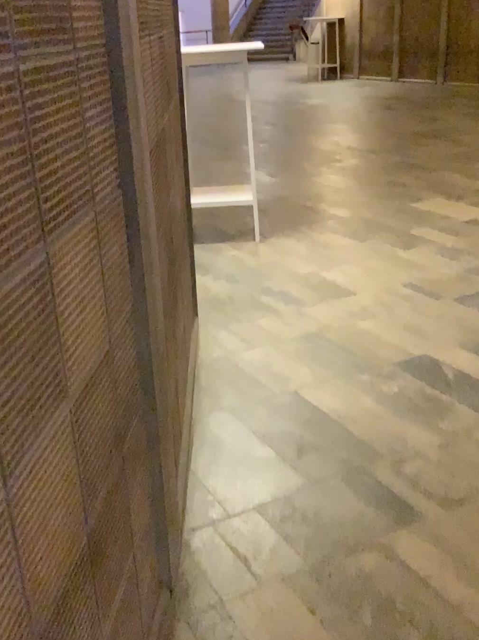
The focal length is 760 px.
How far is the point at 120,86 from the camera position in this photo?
1455 millimetres

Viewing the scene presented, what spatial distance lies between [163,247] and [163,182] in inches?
10.4

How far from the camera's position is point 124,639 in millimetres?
1550

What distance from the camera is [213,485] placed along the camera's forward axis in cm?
237

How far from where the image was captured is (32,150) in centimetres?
105

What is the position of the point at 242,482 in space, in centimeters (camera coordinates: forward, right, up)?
(239, 1, -52)

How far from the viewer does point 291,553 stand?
6.74ft

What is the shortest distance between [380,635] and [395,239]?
3.29m

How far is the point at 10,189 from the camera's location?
38.5 inches

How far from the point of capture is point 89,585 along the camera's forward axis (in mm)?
1305

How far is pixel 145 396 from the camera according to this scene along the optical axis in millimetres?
1726

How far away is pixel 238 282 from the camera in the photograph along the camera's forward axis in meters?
4.19

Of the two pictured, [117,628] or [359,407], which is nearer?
[117,628]

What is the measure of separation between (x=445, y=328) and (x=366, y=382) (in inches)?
26.1

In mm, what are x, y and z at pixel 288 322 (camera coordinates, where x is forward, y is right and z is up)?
(3626, 234, -10)

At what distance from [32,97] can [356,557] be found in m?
1.49

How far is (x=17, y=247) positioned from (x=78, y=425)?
371mm

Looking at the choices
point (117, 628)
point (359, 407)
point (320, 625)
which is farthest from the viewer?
point (359, 407)

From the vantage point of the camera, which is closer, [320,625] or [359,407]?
[320,625]

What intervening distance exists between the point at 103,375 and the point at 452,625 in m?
1.06

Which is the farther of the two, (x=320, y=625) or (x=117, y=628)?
(x=320, y=625)

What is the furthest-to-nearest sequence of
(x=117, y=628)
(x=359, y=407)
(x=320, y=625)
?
1. (x=359, y=407)
2. (x=320, y=625)
3. (x=117, y=628)

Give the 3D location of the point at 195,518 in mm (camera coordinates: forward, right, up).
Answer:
(2219, -130, -588)
